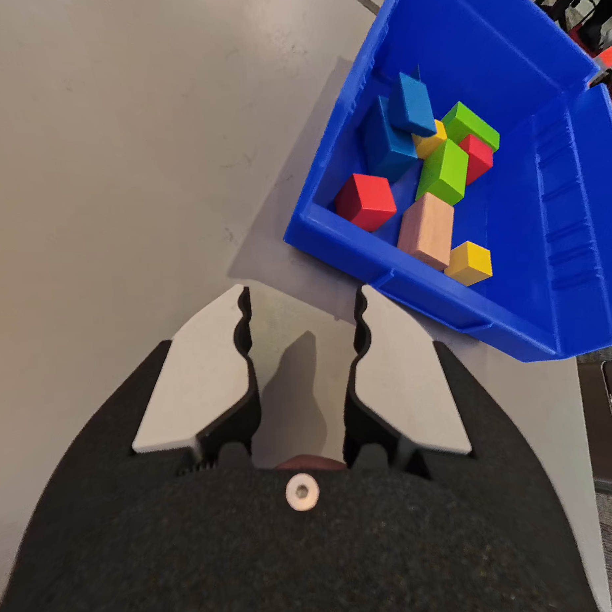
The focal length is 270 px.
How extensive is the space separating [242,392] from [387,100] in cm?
27.1

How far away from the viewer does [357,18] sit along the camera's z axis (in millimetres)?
326

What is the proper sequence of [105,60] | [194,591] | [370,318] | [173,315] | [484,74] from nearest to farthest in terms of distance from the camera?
[194,591]
[370,318]
[173,315]
[105,60]
[484,74]

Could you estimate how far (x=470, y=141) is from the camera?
10.56 inches

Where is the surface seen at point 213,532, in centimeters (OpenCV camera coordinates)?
(-1.5, 3.8, 4.4)

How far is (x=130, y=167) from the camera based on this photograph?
6.49 inches

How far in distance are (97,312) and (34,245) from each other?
0.05 m

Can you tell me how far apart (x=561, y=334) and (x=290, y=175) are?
228 mm

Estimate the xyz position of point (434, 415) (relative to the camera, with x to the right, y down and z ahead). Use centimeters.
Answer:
(3.2, 2.8, 6.7)

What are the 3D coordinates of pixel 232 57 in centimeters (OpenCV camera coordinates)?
(-6.2, -20.9, 22.7)

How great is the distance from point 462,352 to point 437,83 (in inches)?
11.57

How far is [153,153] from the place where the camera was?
6.83 inches

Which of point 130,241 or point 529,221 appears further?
point 529,221

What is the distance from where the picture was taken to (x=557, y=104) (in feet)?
0.90

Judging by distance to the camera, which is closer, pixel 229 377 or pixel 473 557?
pixel 473 557

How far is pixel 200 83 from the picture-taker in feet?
0.68

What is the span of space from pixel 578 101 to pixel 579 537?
1.247ft

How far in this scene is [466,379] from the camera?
0.08 metres

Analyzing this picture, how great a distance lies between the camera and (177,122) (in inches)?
7.37

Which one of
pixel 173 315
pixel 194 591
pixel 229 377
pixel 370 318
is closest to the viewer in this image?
pixel 194 591

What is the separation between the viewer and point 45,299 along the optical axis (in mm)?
129

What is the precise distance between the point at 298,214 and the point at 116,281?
4.08 inches

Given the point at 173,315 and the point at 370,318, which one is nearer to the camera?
the point at 370,318
